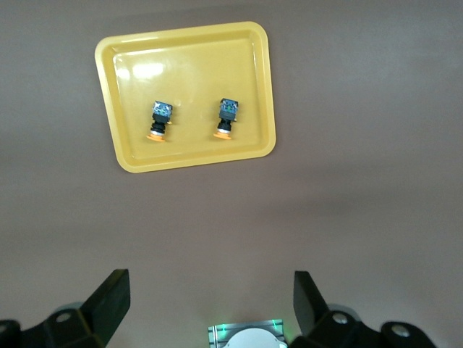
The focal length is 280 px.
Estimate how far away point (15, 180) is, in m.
0.601
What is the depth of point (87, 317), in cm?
11.2
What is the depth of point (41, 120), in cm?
57.7
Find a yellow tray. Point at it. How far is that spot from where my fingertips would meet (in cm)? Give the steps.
Where the fingertips would meet: at (214, 277), depth ≈ 16.4 cm
Yellow tray: at (190, 68), depth ≈ 57.3 cm
Ahead = object depth - fingertip depth = 57.3 - 16.4 = 40.9 cm
Right of the fingertips ≈ -7.7 cm
Down from the fingertips ≈ -27.8 cm
Straight-line distance = √(ahead² + right² + down²) = √(40.9² + (-7.7)² + (-27.8)²) = 50.0 cm
